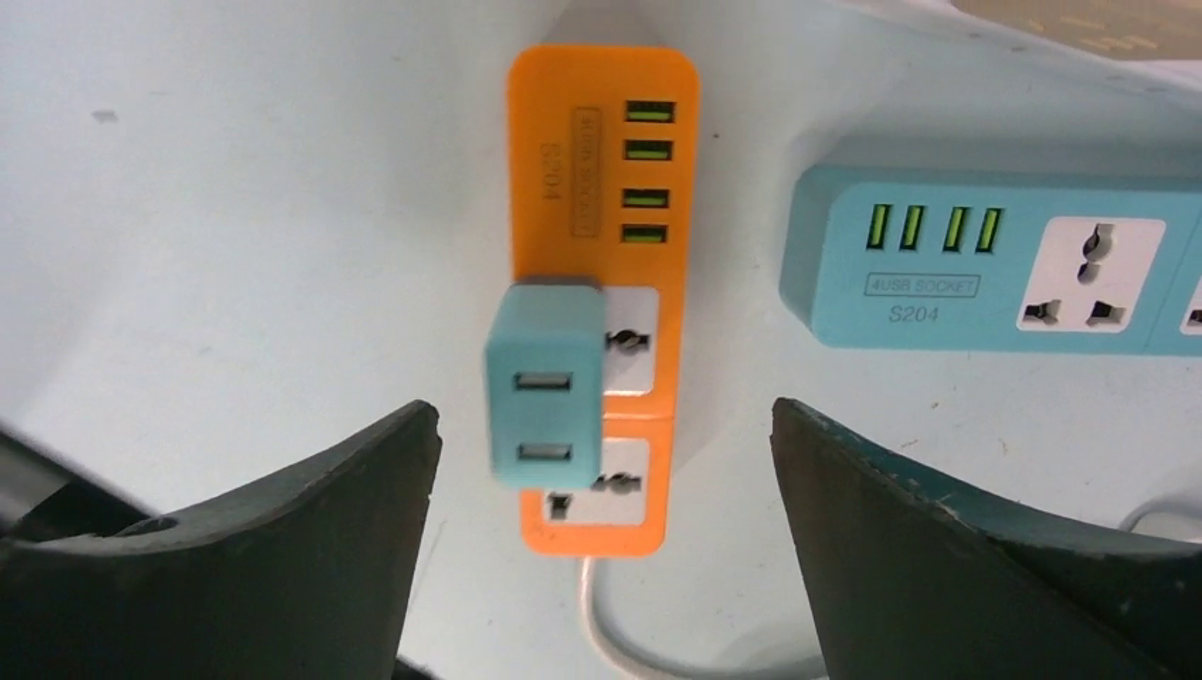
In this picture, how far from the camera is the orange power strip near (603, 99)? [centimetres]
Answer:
About 15.1 cm from the camera.
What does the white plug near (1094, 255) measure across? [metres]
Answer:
The white plug near (1094, 255): about 0.034 m.
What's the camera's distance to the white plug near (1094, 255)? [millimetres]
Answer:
Around 175 mm.
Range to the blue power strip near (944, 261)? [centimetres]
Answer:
It's roughly 17.1 cm from the lens.
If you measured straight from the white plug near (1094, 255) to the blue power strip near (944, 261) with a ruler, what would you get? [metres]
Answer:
It comes to 0.046 m.
